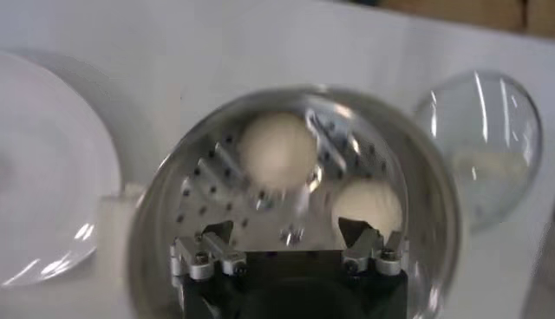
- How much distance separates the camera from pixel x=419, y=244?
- Close to 313 millimeters.
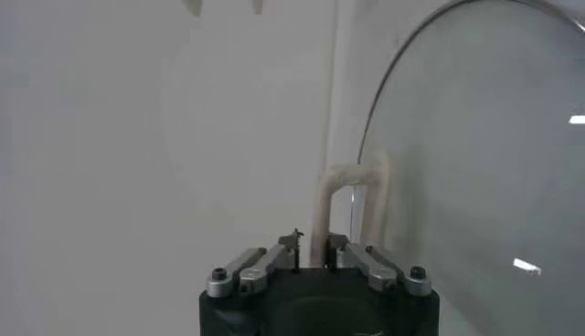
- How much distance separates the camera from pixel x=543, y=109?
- Close to 130 millimeters.
